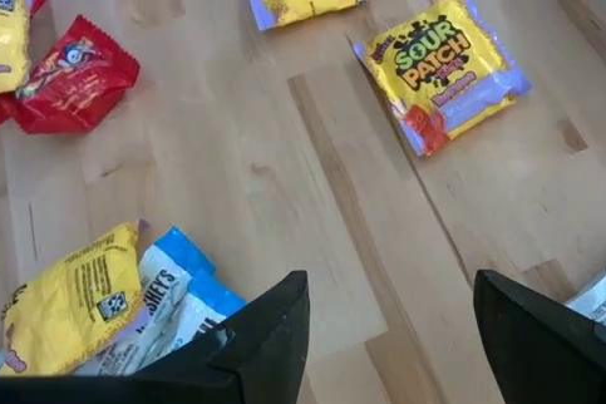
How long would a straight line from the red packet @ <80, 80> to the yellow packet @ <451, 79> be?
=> Around 21.4 centimeters.
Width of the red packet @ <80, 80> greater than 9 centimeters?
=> no
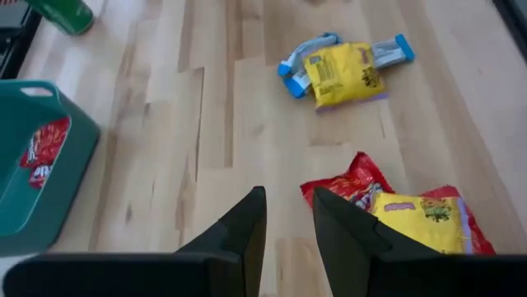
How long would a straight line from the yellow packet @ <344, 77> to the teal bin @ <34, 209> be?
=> Around 35.8 centimeters.
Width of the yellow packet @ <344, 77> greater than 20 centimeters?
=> no
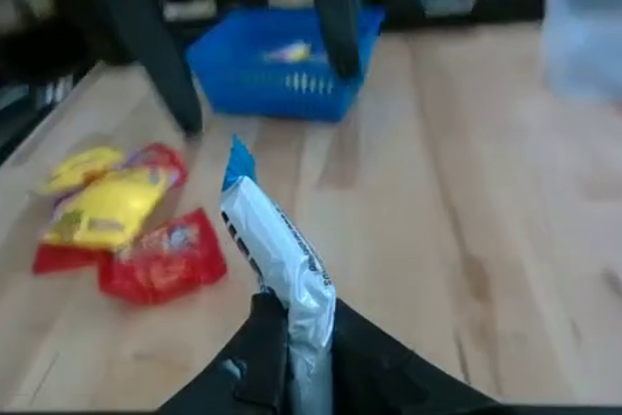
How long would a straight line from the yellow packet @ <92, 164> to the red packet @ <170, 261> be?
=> Around 12.3 centimeters.
